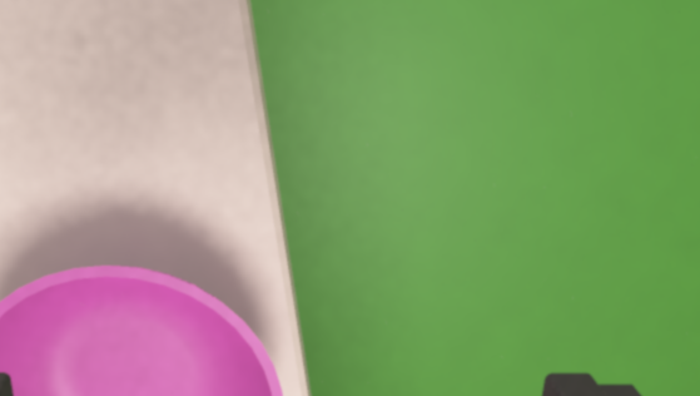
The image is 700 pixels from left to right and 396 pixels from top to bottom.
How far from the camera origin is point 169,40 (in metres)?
0.175

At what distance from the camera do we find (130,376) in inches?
7.86

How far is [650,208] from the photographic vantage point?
92.0 centimetres

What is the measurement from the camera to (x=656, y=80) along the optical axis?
86.7 cm

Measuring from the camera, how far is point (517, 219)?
90.5 cm

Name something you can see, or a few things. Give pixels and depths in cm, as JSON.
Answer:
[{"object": "bowl", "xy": [129, 392], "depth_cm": 20.1}]

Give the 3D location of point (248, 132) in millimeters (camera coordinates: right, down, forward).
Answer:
(-28, -18, 185)

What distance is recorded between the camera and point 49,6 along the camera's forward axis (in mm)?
169

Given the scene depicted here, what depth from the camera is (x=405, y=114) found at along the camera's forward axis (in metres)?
0.846

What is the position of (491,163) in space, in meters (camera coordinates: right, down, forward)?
(0.178, -0.044, 0.877)

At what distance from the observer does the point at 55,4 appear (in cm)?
16.9

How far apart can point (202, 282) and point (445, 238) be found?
0.727 metres

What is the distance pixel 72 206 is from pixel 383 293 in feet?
2.477
